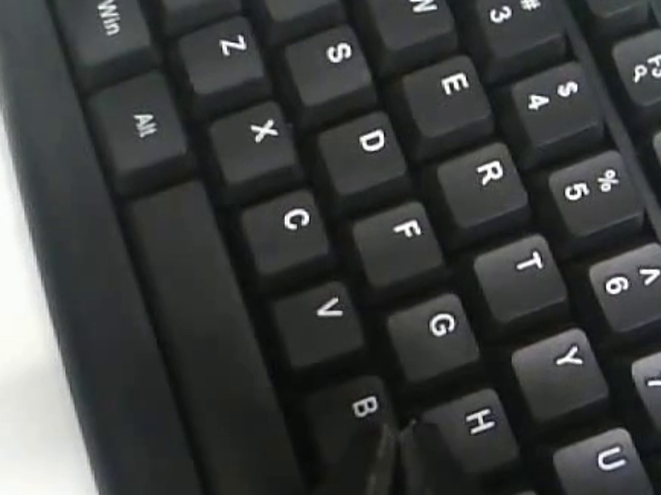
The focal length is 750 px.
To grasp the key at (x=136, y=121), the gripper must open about 0.6 inches.
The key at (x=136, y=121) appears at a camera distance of 5.9 inches.
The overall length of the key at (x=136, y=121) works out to 0.9 inches.
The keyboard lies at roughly 5.6 inches from the camera.
